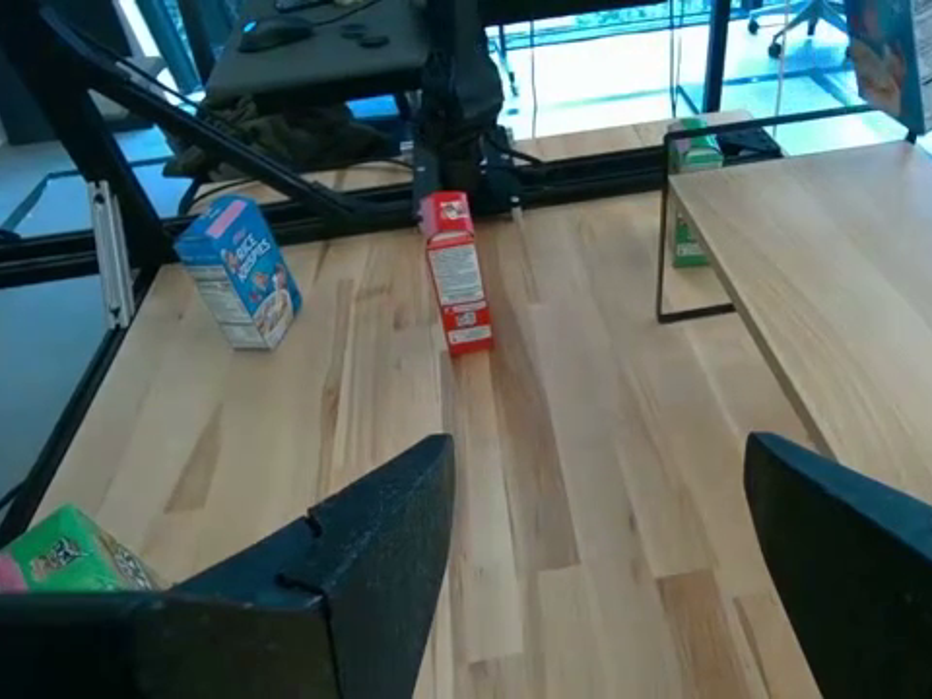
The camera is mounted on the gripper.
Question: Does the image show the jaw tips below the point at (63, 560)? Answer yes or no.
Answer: No.

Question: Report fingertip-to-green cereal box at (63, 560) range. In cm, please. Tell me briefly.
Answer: My estimate: 33.1 centimetres.

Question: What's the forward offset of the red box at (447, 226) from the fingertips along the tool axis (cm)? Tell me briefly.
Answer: Something like 40.7 centimetres.

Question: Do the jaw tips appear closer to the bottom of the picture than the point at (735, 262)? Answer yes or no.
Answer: Yes.

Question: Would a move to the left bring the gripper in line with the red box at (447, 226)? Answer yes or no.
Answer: yes

